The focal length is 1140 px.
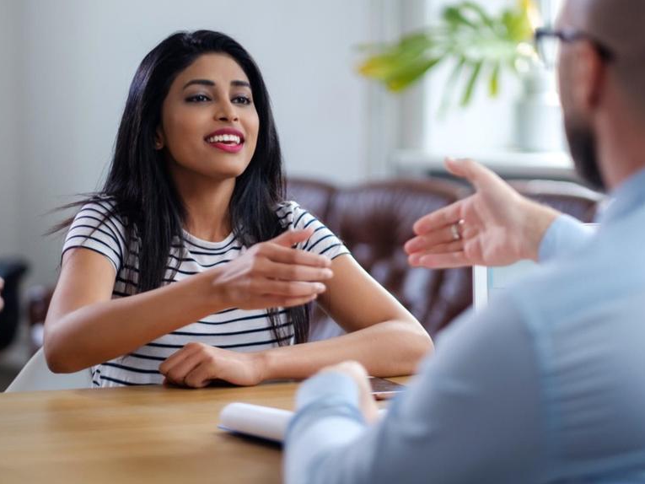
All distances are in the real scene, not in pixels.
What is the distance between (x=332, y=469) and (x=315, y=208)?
2977 mm

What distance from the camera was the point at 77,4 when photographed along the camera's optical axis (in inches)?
185

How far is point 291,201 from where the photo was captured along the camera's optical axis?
7.29 ft

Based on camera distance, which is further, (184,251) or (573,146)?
(184,251)

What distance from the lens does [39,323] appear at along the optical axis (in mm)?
4232

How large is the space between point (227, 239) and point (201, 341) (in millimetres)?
210

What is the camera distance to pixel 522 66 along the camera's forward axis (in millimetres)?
4412

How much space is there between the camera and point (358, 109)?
4887 millimetres

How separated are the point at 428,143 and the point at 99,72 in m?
1.36

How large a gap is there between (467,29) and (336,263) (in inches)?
93.1

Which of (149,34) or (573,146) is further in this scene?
(149,34)

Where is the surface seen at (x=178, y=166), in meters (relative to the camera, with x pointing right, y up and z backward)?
(-0.26, 0.14, -2.08)

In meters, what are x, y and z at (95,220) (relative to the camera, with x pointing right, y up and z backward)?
(-0.38, 0.04, -1.95)

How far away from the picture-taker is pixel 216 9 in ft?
15.3

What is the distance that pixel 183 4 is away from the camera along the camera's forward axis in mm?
4621

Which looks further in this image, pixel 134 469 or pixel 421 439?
pixel 134 469

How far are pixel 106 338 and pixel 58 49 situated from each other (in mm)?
3366

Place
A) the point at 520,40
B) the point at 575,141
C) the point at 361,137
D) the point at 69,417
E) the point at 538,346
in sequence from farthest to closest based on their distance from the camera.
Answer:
the point at 361,137 → the point at 520,40 → the point at 69,417 → the point at 575,141 → the point at 538,346

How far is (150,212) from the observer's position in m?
2.00

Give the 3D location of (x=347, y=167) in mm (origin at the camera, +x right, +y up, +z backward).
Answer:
(109, 321, -4908)

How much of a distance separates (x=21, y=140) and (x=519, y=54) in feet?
8.04

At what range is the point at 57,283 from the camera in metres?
1.90

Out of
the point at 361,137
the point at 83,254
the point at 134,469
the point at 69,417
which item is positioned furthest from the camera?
the point at 361,137
